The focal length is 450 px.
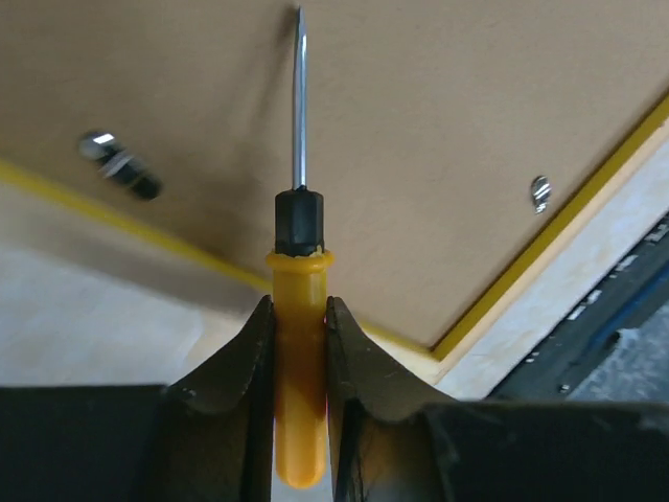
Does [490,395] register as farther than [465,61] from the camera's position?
Yes

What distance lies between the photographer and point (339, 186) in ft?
0.514

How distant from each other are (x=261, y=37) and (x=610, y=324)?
1.225ft

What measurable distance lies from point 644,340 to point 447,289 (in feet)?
1.057

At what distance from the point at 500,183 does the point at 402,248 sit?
5.1 cm

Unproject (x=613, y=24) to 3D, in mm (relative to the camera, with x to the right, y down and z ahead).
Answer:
(107, -87, 180)

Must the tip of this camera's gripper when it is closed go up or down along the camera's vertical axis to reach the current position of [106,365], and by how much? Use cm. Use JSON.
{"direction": "down", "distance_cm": 2.3}

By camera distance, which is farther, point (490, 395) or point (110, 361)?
point (490, 395)

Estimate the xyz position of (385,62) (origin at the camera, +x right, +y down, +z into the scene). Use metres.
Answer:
(0.015, -0.058, 0.139)

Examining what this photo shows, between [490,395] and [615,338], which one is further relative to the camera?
[615,338]

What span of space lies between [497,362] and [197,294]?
0.240 metres

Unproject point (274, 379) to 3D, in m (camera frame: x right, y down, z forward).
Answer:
(-0.017, 0.036, 0.127)

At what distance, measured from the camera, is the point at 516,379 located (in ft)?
1.171

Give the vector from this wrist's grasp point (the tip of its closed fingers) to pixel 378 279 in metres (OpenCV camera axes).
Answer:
(0.029, -0.007, 0.045)

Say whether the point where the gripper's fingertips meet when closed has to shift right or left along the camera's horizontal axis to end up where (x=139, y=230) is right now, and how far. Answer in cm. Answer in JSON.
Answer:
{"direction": "left", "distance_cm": 4.9}

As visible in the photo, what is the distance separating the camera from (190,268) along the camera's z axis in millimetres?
154

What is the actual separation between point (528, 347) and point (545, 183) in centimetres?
16.5

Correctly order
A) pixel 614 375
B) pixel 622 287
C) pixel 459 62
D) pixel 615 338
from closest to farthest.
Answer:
pixel 459 62 < pixel 622 287 < pixel 615 338 < pixel 614 375

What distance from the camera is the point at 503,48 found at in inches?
6.27

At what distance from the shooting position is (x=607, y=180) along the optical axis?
0.734ft

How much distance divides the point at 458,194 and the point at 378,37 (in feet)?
0.253

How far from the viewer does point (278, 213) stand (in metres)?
0.119

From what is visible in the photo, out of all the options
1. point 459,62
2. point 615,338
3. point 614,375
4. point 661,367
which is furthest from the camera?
point 661,367

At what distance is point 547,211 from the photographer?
227 mm

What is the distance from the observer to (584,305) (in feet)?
1.126

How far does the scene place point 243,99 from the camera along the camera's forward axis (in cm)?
12.3

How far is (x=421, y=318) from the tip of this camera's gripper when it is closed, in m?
0.095
